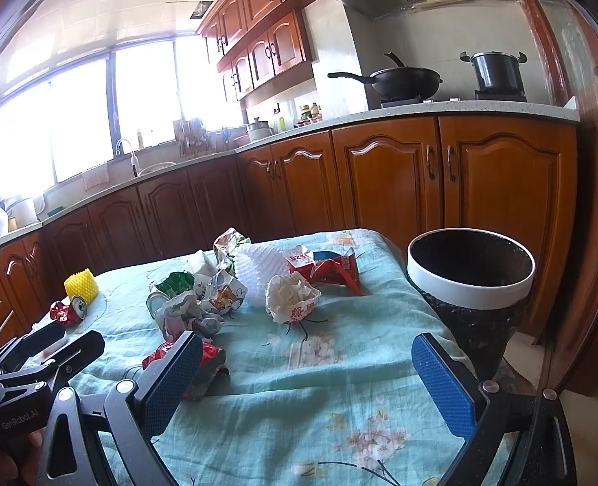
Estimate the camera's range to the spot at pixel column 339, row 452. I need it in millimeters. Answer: It's about 127 mm away.
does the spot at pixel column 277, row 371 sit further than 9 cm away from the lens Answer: Yes
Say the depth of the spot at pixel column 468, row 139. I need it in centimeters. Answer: About 56.9 cm.
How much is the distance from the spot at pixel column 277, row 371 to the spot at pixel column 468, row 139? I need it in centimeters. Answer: 75.7 cm
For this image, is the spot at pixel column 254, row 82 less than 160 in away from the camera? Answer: Yes
